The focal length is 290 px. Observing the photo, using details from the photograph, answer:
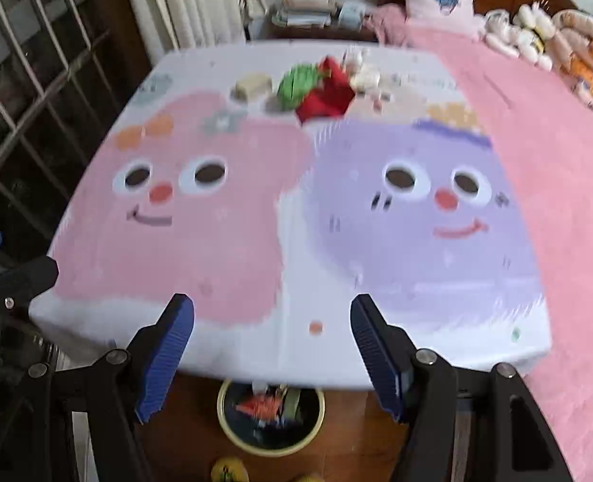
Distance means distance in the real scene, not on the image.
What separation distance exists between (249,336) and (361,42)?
125.1cm

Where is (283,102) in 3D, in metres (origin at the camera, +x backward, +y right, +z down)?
(-0.391, -0.016, -0.197)

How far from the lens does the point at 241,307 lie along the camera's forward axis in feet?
0.923

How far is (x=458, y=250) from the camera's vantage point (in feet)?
1.006

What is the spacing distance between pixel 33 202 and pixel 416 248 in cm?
75.6

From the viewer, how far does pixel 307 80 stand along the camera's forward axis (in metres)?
0.372

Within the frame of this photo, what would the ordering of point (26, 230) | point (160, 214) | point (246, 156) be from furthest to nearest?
point (26, 230)
point (246, 156)
point (160, 214)

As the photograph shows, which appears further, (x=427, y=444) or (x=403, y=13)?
(x=403, y=13)

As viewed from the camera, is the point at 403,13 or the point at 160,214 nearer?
the point at 160,214

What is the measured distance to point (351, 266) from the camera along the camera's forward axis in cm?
30.0

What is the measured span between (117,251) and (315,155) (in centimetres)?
28.1

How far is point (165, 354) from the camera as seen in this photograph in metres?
0.086

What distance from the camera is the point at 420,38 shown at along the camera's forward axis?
0.865 meters

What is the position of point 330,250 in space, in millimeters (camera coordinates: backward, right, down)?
(-311, 36, 10)

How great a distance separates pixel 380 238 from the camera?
12.46 inches

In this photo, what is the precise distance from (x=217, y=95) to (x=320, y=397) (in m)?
0.655

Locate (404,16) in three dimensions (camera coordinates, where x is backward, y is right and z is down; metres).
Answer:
(-0.967, 0.514, -0.981)

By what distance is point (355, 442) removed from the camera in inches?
28.77

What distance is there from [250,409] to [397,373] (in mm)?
696

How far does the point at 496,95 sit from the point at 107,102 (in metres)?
1.243

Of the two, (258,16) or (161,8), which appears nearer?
(161,8)

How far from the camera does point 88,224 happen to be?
331mm

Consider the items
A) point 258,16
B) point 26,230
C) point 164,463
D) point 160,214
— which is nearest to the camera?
point 160,214
